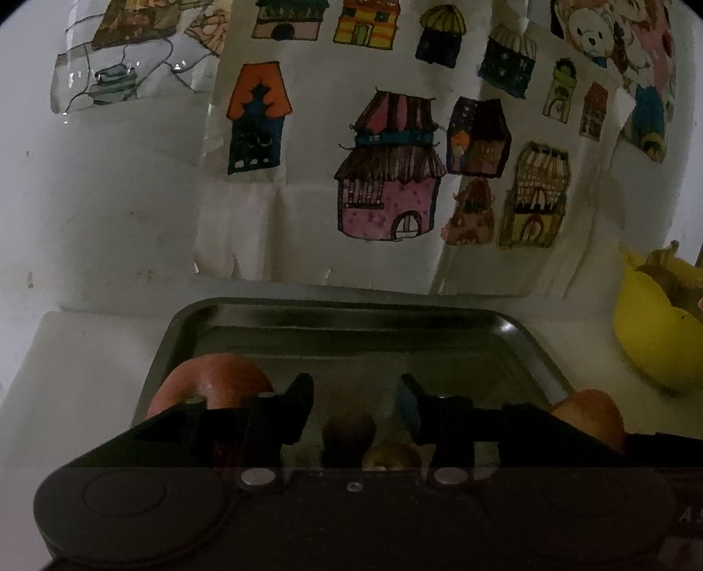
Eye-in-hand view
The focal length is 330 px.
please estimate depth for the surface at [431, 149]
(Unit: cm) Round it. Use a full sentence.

The surface at [431, 149] appears at a camera distance of 22 centimeters.

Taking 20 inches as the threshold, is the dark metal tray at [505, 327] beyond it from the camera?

Nope

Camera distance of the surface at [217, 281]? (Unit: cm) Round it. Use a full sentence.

The range from the camera to the surface at [217, 281] is 25 centimeters.

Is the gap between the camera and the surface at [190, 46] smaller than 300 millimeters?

Yep

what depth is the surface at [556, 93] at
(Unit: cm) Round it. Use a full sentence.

The surface at [556, 93] appears at a camera distance of 21 centimeters.

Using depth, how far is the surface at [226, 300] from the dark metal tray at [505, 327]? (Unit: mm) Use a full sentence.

In the real scene, the surface at [226, 300] and the dark metal tray at [505, 327] are separated by 252 millimeters, point to point.

